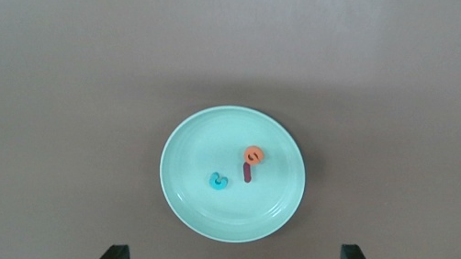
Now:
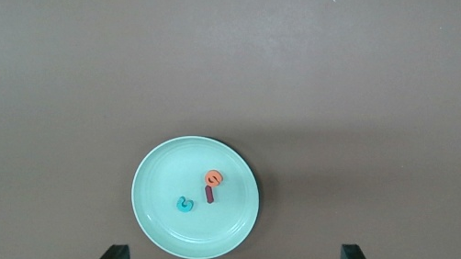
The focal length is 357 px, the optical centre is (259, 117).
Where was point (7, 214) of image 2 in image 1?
[16, 177]
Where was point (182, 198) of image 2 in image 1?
[215, 175]
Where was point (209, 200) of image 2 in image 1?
[247, 179]
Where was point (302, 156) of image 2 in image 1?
[357, 138]
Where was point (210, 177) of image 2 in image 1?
[250, 154]
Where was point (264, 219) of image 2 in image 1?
[307, 203]
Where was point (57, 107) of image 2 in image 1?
[76, 61]
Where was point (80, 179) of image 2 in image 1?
[100, 145]
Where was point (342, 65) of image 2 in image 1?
[418, 37]
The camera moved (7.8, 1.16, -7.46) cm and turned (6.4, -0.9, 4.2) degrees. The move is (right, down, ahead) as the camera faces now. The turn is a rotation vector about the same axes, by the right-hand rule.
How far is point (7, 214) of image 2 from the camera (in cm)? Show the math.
Same point in image 1: (16, 177)
Lens distortion: small
With the camera's turn undone = (16, 177) rotated by (-6.4, 0.9, -4.2) degrees = (24, 236)
Shift in y = 236 − 214 = 22 px
Pixels from centre = 236 − 117 = 119 px
Depth = (focal length × move down − pixels from centre × move ahead) / shift = (357 × 1.16 − 119 × (-7.46)) / 22 = (414.12 − (-887.74)) / 22 = 1301.86 / 22 = 59.2 cm
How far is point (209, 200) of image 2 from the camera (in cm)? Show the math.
Same point in image 1: (247, 179)
Lens distortion: small
With the camera's turn undone = (247, 179) rotated by (-6.4, 0.9, -4.2) degrees = (259, 222)
Shift in x = 259 − 209 = 50 px
Pixels from centre = 259 − 259 = 0 px
Depth = (focal length × move right − pixels from centre × move ahead) / shift = (357 × 7.8 − 0 × (-7.46)) / 50 = (2784.6 − 0) / 50 = 2784.6 / 50 = 55.7 cm
